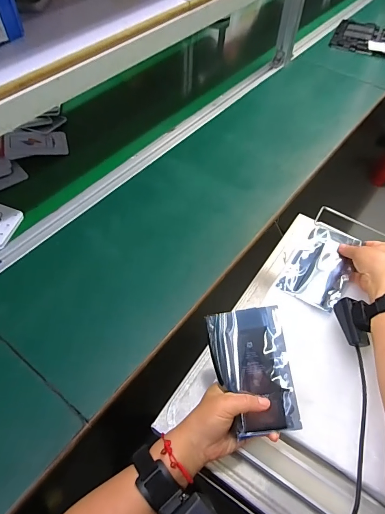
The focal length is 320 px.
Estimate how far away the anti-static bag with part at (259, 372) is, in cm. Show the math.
Endpoints: (237, 310), (263, 435)
Actual span ≈ 15.7 cm
Apparent span = √((263 - 237)² + (435 - 310)²) = 128 px
Depth = focal length × actual span / apparent span = 320 × 15.7 / 128 = 39.2 cm
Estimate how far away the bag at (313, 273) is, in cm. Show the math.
Endpoints: (338, 230), (303, 302)
Actual span ≈ 13.6 cm
Apparent span = √((338 - 303)² + (302 - 230)²) = 80 px
Depth = focal length × actual span / apparent span = 320 × 13.6 / 80 = 54.4 cm
